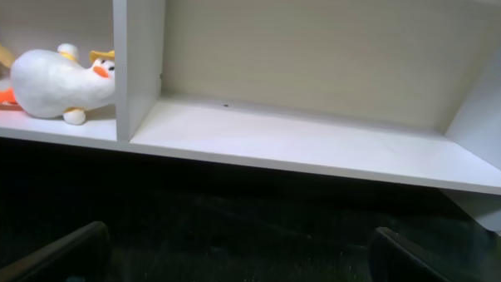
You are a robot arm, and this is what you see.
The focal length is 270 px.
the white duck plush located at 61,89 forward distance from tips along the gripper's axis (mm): 210
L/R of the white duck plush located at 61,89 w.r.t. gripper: left
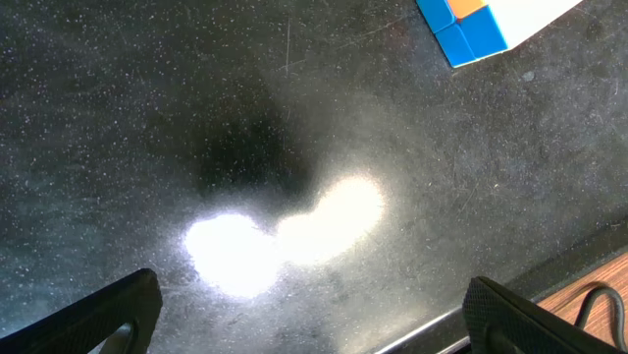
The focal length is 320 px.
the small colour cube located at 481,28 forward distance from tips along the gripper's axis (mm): 116
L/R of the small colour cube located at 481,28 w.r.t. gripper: right
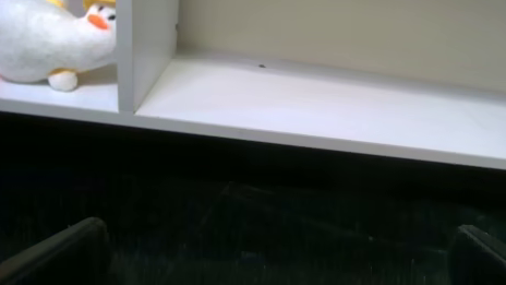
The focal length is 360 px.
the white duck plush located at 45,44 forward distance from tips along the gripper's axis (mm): 210
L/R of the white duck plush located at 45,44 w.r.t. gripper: left
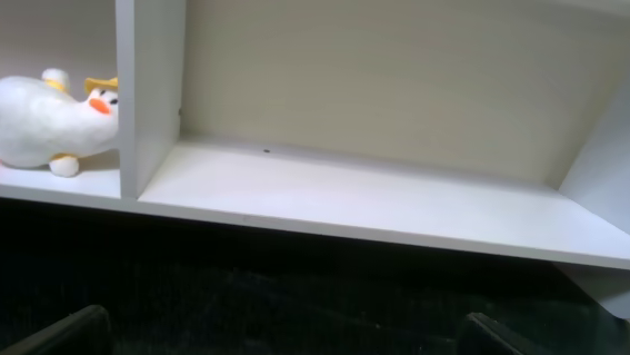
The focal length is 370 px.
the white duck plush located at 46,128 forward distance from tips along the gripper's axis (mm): 210
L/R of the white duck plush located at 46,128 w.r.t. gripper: left
